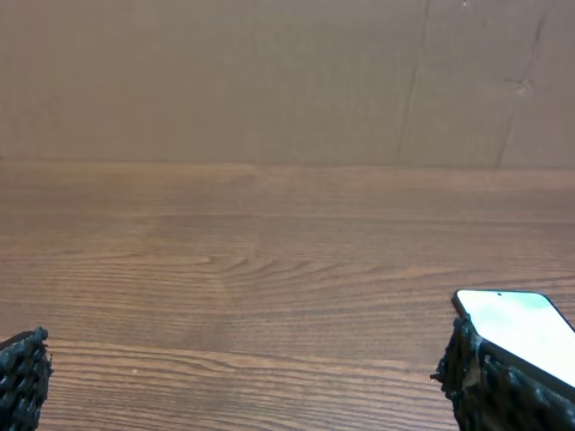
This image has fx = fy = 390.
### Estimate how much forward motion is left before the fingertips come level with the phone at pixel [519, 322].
Close to 17.0 centimeters.

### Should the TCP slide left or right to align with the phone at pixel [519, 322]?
My answer: right.

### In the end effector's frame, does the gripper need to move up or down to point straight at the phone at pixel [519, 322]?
It's down.

